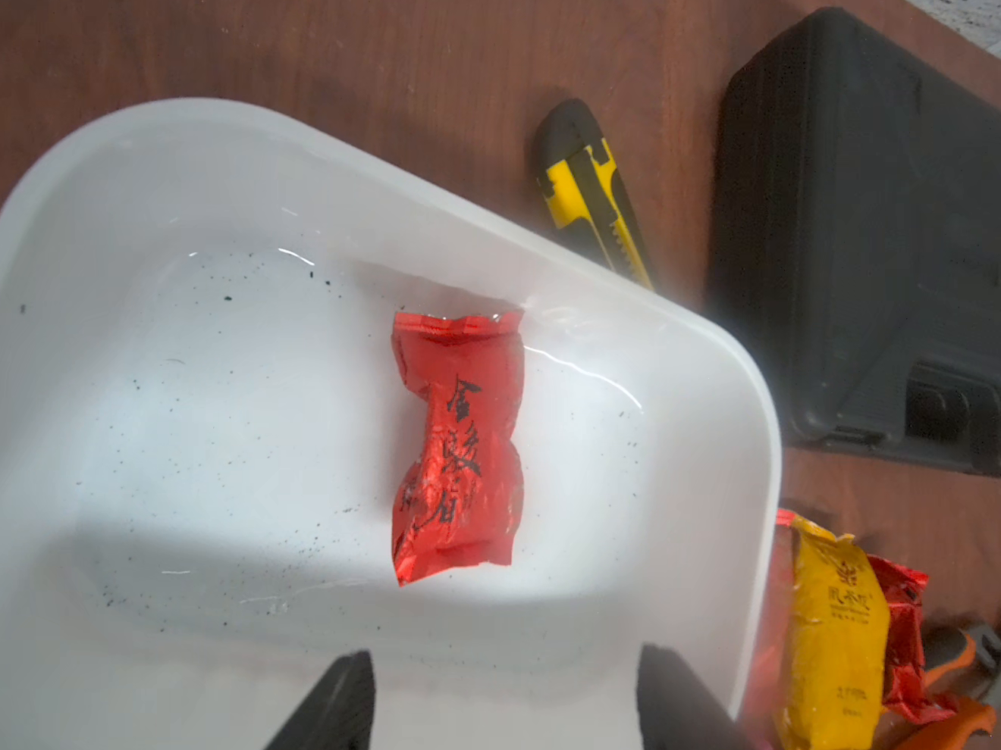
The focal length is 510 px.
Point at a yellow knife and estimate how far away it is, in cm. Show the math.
Position in the image: (588, 188)
Edge pixels: (551, 218), (623, 187)
Span in the image = sqrt((623 - 551)**2 + (218 - 187)**2) = 78 px
Actual span ~ 3.8 cm
Depth = focal length * actual span / span in the image = 510 * 3.8 / 78 = 24.8 cm
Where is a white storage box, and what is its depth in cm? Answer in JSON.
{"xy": [29, 307], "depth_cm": 12.5}
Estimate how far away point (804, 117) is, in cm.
22.8
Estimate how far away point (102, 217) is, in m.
0.141
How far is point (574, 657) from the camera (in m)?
0.232
